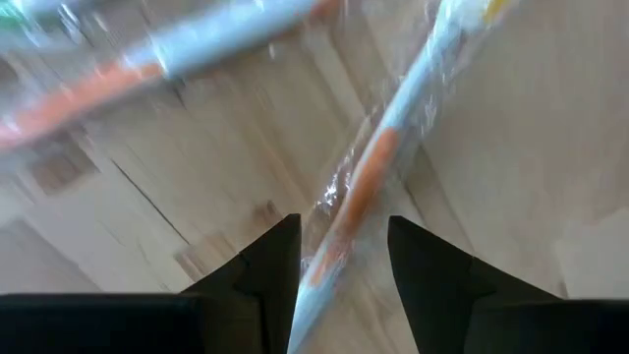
<question>If the hand keeps moving straight where it points, how far until the fingertips are level with the orange-and-white wrapped brush at column 364, row 187?</question>
<answer>0.013 meters</answer>
<question>Move the end effector until it points at the orange-and-white wrapped brush at column 364, row 187 — how far in each direction, sideways and vertical?</question>
<answer>Right 0.007 meters, up 0.013 meters</answer>
